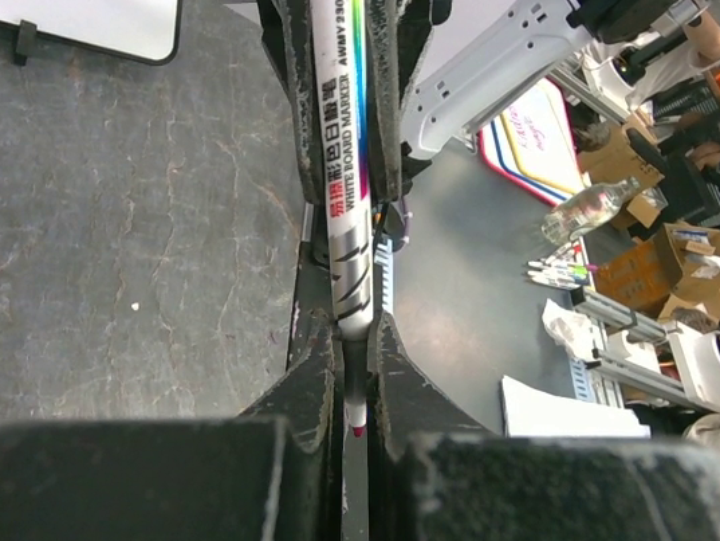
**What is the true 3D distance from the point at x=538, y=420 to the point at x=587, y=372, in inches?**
7 in.

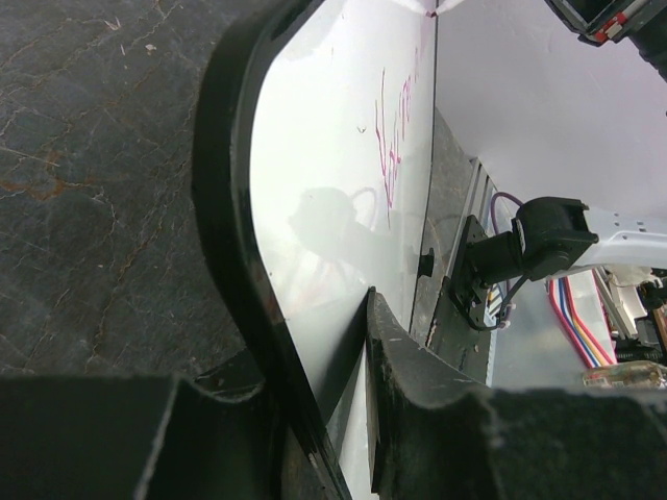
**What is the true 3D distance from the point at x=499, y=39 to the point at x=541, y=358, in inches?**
21 in.

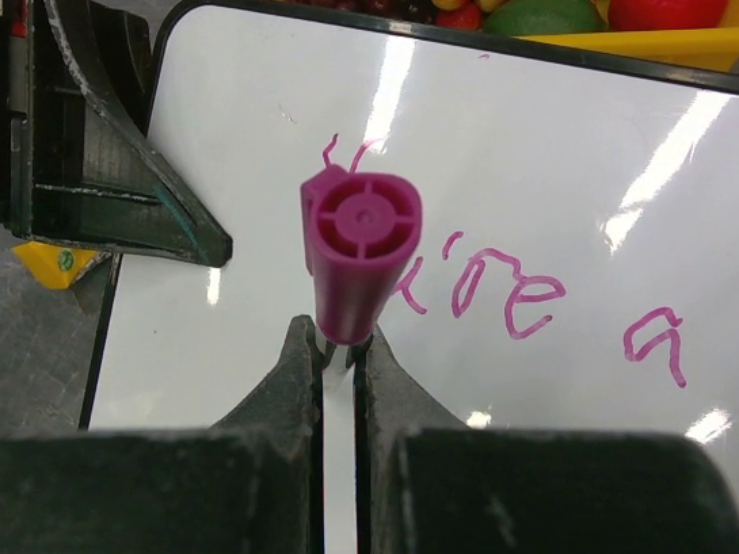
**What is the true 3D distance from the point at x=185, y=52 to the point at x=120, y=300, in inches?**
5 in.

